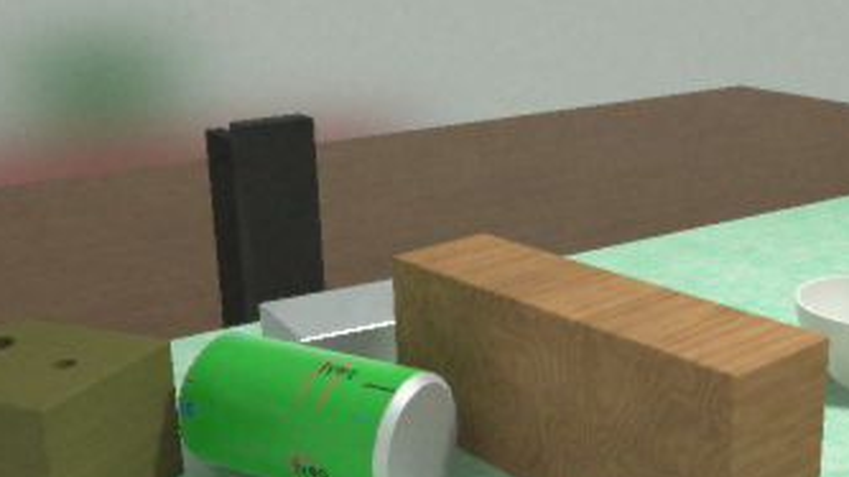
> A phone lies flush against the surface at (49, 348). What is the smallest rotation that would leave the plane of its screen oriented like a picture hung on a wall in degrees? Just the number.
89
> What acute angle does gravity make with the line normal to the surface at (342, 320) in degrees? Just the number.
2
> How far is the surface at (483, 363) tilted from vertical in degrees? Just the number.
0
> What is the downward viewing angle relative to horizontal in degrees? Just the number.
16
